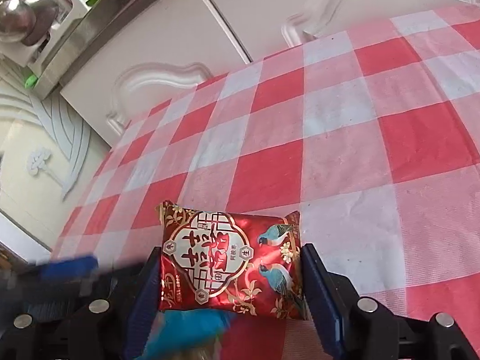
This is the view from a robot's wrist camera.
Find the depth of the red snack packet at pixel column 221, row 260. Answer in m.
Looks like 0.109 meters.
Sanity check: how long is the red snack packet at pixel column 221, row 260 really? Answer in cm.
I'd put the red snack packet at pixel column 221, row 260 at 5.7 centimeters.
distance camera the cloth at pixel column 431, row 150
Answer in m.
Roughly 0.125 meters from the viewpoint.
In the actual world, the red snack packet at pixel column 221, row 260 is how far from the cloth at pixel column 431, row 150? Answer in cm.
12.7 centimeters
